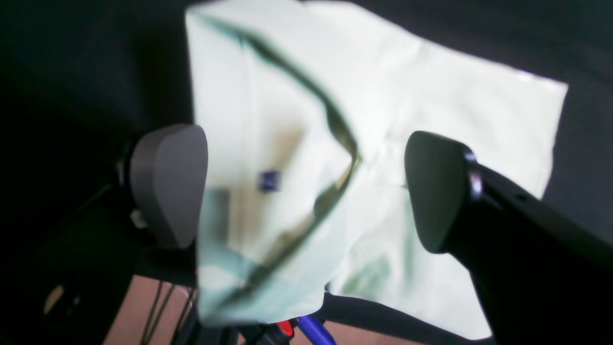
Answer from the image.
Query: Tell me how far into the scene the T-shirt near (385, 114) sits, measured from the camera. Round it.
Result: About 0.22 meters.
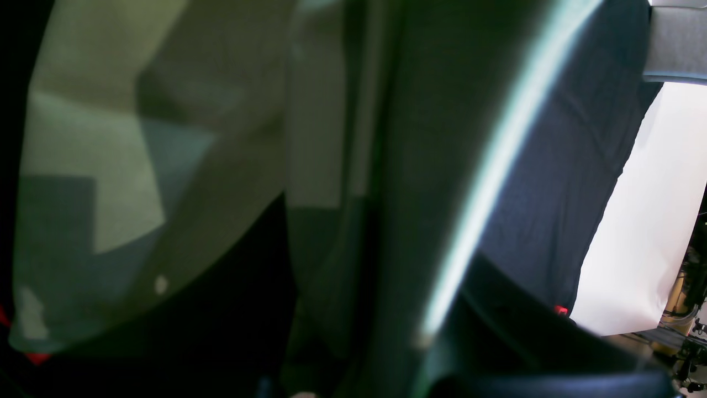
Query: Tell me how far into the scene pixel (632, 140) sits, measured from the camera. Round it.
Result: About 0.46 meters.
